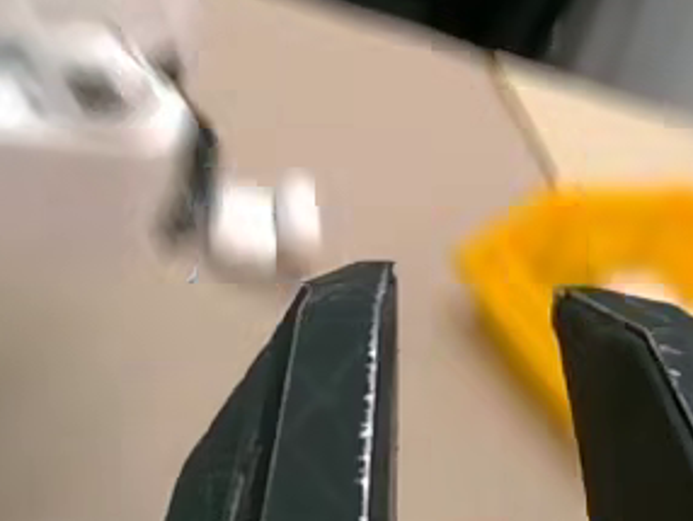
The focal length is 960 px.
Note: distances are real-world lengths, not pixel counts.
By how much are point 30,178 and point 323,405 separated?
94 mm

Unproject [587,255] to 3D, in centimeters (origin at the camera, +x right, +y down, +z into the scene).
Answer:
(12.8, -0.3, 49.8)

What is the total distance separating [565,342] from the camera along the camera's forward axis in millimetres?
94

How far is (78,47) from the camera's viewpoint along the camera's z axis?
14.6 centimetres

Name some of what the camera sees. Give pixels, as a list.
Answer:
- bin (640, 279)

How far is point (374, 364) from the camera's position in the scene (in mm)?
72

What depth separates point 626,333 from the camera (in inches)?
3.06

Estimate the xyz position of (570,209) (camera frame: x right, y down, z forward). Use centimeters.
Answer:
(11.3, -2.6, 47.2)

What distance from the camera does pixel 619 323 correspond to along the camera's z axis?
0.263ft

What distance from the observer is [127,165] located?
0.149 meters

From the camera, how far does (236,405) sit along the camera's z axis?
71 millimetres

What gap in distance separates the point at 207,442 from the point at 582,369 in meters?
0.037

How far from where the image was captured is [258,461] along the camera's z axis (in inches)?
2.56

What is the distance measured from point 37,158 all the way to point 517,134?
0.665m
